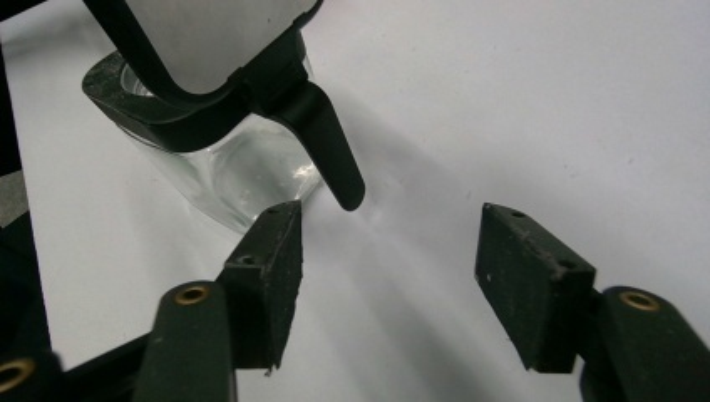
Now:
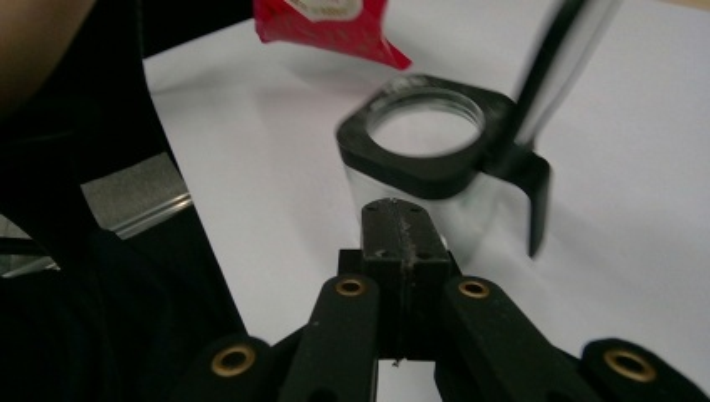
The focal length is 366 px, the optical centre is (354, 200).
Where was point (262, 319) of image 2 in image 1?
[67, 308]
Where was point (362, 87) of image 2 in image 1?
hidden
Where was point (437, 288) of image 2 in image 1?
on the gripper
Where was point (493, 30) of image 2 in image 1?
out of view
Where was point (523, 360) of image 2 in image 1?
on the gripper
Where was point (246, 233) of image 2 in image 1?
[73, 210]
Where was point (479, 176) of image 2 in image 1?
[245, 116]
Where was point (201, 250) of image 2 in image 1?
hidden
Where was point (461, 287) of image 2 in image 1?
on the gripper
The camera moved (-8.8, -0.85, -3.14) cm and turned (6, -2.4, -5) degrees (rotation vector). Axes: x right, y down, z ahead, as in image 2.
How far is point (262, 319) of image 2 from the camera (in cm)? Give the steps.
In image 1: (67, 308)
Lens distortion: small
Without the rotation = (67, 308) rotated by (-6, 2.4, 5) degrees = (72, 322)
Disparity in x = 72 - 262 = -190 px
Pixels from centre = 72 - 354 = -282 px
Depth = (focal length * move right - pixels from centre * move ahead) / disparity = (366 * (-8.8) - (-282) * (-3.14)) / (-190) = (-3220.8 - 885.48) / (-190) = -4106.28 / (-190) = 21.6 cm
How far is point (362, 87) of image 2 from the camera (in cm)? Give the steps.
In image 1: hidden, so can't triangulate
Depth by eye ≈ 35.9 cm
